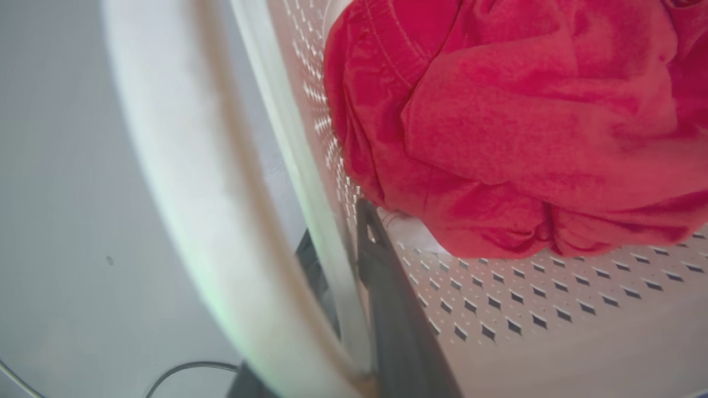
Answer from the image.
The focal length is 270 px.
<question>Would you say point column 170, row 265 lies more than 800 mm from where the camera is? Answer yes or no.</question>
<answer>no</answer>
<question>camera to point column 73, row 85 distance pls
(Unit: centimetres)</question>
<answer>The camera is 34.4 cm from point column 73, row 85.</answer>
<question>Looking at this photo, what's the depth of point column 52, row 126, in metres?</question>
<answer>Close to 0.351 m.</answer>
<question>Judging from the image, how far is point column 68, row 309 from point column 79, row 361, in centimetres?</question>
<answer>roughly 8.4 cm</answer>
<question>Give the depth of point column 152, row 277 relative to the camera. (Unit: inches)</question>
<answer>The depth is 15.0 in.</answer>
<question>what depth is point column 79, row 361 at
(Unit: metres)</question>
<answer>It's roughly 0.387 m from the lens.</answer>
